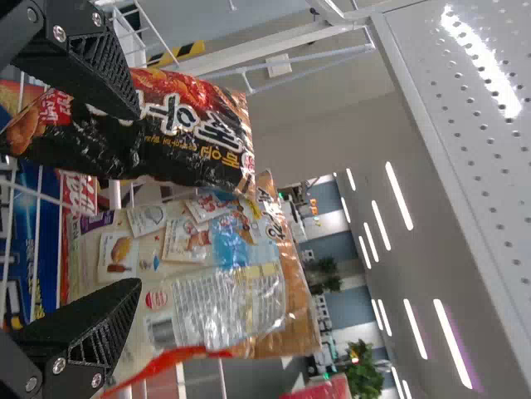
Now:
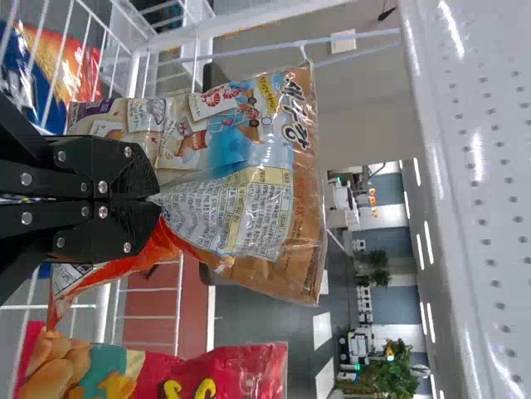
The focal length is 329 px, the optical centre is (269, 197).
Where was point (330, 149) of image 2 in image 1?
[278, 168]
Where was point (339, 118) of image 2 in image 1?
[285, 138]
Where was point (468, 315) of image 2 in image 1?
[511, 315]
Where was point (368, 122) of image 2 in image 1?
[312, 139]
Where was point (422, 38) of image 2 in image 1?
[409, 69]
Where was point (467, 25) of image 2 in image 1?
[444, 56]
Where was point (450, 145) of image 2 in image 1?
[457, 163]
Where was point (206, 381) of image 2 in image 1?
out of view
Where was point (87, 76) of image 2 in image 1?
hidden
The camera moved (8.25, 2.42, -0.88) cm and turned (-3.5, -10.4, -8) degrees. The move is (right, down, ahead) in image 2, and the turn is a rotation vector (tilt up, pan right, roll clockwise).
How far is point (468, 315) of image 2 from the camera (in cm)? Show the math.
Same point in image 1: (511, 315)
Lens distortion: small
Without the rotation = (511, 315) rotated by (3.5, 10.4, 8) degrees = (588, 351)
Disparity in x = 588 − 468 = 120 px
Pixels from centre = 588 − 269 = 319 px
Depth = (focal length × move right − pixels from centre × move ahead) / disparity = (329 × 8.25 − 319 × (-0.88)) / 120 = (2714.25 − (-280.72)) / 120 = 2994.97 / 120 = 25.0 cm
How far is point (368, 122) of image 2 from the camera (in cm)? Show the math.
Same point in image 1: (312, 139)
Lens distortion: small
Without the rotation = (312, 139) rotated by (3.5, 10.4, 8) degrees = (385, 126)
Disparity in x = 385 − 368 = 17 px
Pixels from centre = 385 − 269 = 116 px
Depth = (focal length × move right − pixels from centre × move ahead) / disparity = (329 × 8.25 − 116 × (-0.88)) / 17 = (2714.25 − (-102.08)) / 17 = 2816.33 / 17 = 165.7 cm
